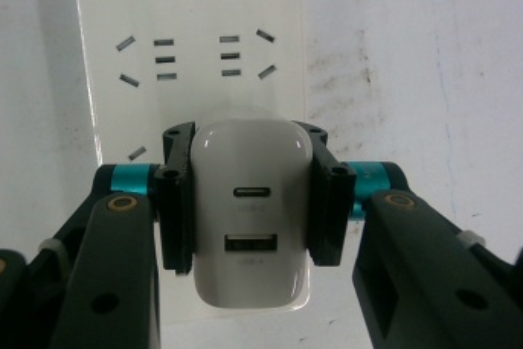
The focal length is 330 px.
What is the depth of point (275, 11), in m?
0.127
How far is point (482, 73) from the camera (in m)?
0.169
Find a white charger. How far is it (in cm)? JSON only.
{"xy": [252, 150], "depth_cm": 9.1}
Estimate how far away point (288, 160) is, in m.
0.092
